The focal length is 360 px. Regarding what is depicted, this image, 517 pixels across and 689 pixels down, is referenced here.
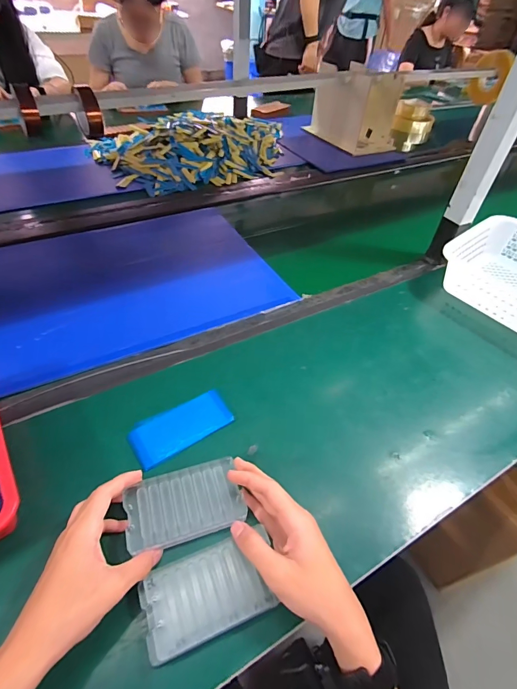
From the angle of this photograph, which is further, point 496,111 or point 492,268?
point 492,268

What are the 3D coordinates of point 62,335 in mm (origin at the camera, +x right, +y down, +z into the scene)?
(-306, -15, 566)

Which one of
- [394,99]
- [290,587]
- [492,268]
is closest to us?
[290,587]

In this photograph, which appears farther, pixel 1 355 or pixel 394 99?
pixel 394 99

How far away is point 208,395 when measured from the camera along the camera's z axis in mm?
491

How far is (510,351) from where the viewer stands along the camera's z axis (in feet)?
2.053

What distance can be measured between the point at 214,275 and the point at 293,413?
0.342 metres

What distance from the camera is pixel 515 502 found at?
2.315ft

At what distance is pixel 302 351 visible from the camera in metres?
0.579

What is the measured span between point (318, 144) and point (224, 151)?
387 mm

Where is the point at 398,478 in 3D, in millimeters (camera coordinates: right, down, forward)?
(171, 163, 442)

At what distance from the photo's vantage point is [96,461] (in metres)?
0.428

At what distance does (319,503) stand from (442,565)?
784 mm

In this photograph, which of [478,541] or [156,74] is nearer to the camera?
[478,541]

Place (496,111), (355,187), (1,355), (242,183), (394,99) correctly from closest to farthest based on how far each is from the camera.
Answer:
1. (1,355)
2. (496,111)
3. (242,183)
4. (394,99)
5. (355,187)

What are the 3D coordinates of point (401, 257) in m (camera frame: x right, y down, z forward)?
(0.355, -0.216, 0.901)

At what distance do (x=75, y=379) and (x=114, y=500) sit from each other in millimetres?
204

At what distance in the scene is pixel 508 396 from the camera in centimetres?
54.2

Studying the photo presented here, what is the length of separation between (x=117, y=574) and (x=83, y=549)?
3.5cm

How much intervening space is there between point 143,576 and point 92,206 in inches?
31.82

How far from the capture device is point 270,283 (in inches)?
26.57

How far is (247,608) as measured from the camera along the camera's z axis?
1.066 feet

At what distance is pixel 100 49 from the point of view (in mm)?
1348
